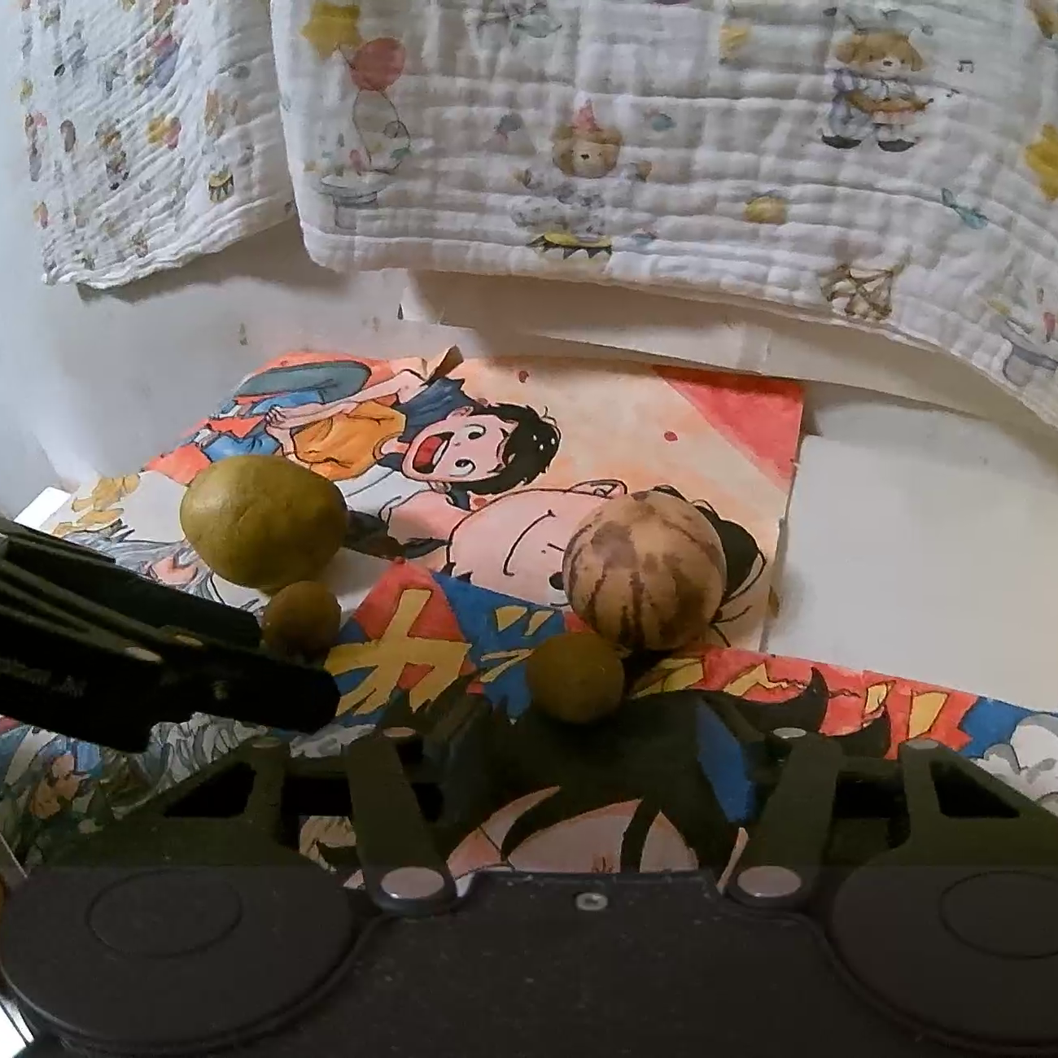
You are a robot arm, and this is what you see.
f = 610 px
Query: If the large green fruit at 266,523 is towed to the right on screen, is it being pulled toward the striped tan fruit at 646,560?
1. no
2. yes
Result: 2. yes
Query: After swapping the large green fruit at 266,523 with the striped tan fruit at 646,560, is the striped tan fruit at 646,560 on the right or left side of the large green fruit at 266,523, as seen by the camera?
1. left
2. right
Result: 1. left
